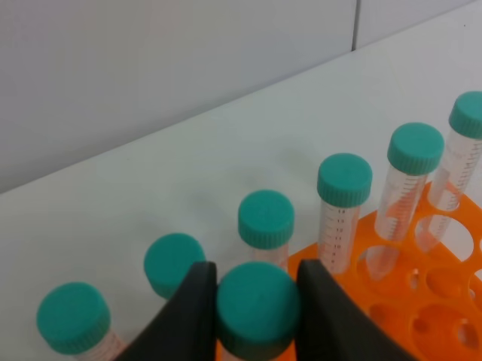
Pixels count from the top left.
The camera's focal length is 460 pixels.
**Question:** I'm curious how wide the teal screw cap near (265, 212) is.
**Answer:** 2.4cm

